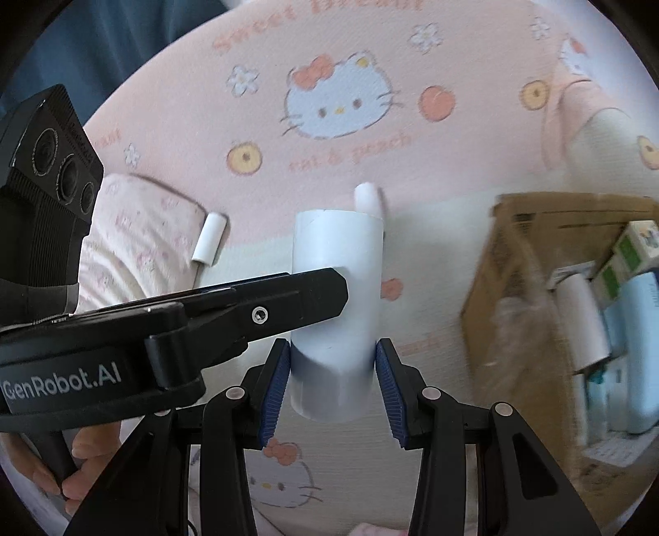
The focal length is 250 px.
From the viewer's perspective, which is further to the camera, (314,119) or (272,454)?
(314,119)

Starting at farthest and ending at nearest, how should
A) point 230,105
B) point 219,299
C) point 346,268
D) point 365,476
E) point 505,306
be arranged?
1. point 230,105
2. point 365,476
3. point 505,306
4. point 346,268
5. point 219,299

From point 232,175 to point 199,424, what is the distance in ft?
1.503

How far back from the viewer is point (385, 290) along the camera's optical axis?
362 mm

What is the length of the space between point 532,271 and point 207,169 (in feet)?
1.688

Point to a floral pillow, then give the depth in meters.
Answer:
(136, 248), 0.379 meters

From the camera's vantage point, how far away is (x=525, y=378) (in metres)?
0.118

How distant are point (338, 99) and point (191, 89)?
0.876 ft

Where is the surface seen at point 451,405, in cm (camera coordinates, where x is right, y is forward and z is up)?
(4.1, 6.8, -4.2)

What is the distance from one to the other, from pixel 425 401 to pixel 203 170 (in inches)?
20.25

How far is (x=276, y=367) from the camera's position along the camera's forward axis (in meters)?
0.096

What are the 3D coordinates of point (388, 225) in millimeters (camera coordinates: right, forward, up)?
(105, 424, 88)

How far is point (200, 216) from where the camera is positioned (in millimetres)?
469

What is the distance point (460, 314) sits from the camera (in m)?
0.309

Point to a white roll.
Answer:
[581,326]

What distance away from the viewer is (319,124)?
0.370 m

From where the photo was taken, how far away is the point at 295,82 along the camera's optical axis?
320 millimetres

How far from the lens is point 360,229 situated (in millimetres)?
105

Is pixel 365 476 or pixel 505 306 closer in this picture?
pixel 505 306

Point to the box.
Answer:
(494, 280)

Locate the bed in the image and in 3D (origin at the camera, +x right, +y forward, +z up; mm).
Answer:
(257, 251), at (-130, 455, 47)
